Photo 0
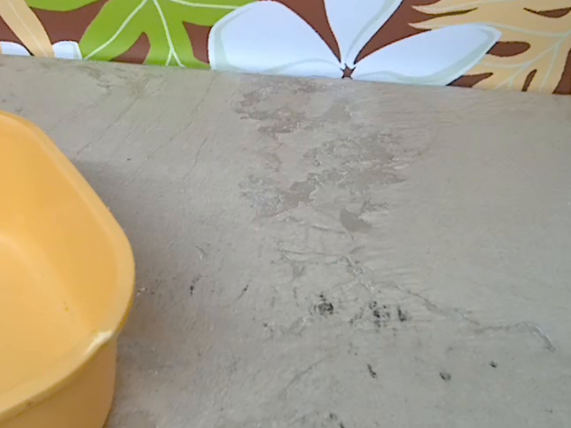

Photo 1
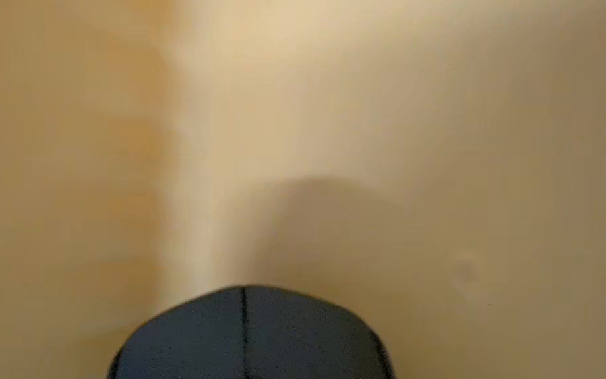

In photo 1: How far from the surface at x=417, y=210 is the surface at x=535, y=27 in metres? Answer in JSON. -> {"result_m": 0.036}
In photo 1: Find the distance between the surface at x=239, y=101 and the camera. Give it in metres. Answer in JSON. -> {"result_m": 0.107}
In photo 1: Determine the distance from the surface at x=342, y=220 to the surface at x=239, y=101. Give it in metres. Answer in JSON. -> {"result_m": 0.036}
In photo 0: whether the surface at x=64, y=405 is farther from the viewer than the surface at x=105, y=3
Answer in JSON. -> {"result": false}
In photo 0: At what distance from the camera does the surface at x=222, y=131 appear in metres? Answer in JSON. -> {"result_m": 0.394}
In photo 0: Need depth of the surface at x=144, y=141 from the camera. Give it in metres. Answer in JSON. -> {"result_m": 0.373}
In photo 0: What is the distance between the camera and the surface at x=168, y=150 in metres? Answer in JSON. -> {"result_m": 0.369}
